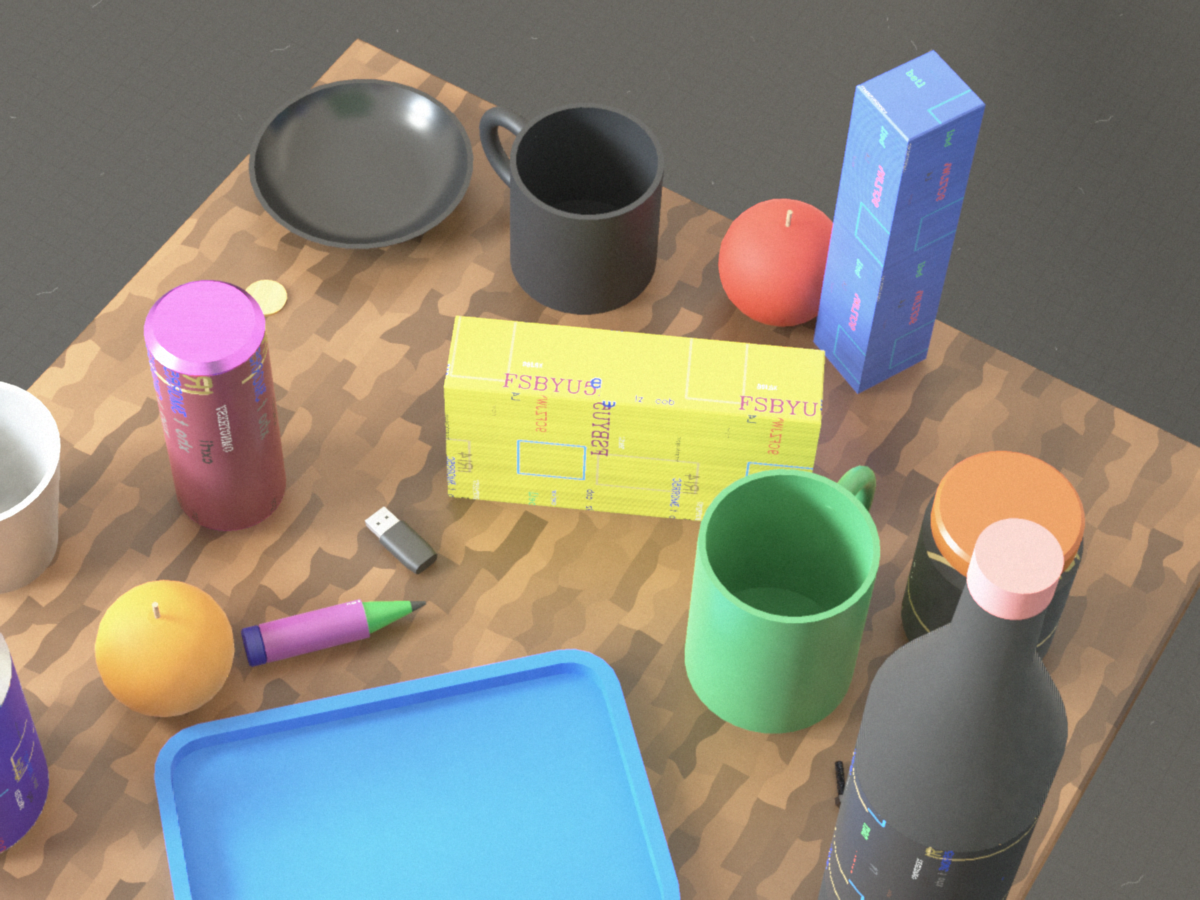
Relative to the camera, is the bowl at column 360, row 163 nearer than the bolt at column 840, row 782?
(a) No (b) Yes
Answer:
(a) No
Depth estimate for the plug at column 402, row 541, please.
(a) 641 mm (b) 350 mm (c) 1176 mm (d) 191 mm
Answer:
(c) 1176 mm
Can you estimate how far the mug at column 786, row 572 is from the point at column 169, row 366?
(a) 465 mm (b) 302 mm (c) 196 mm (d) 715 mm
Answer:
(b) 302 mm
